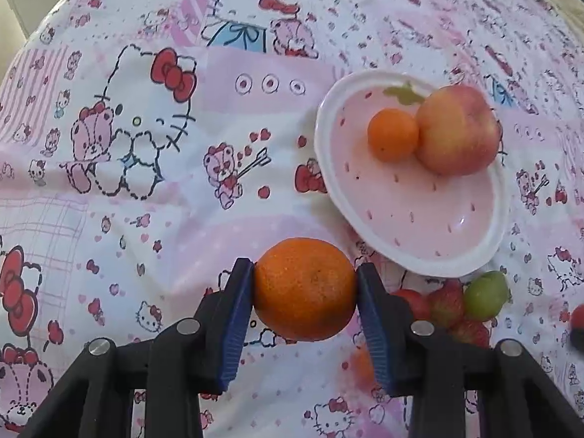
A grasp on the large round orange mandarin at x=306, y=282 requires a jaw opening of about 0.037 meters.
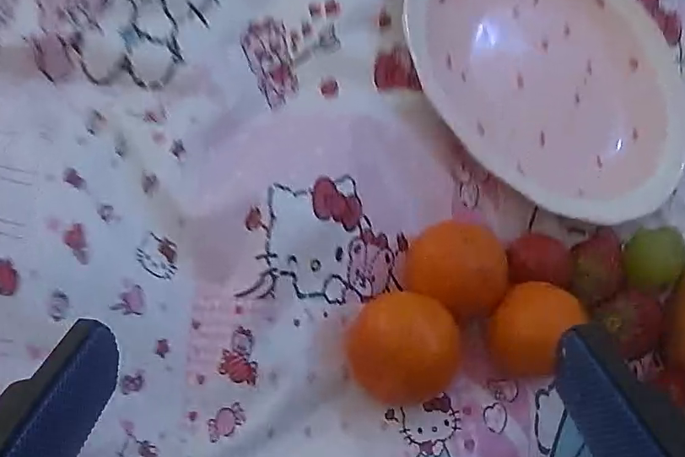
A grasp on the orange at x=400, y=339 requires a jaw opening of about 0.042 meters.
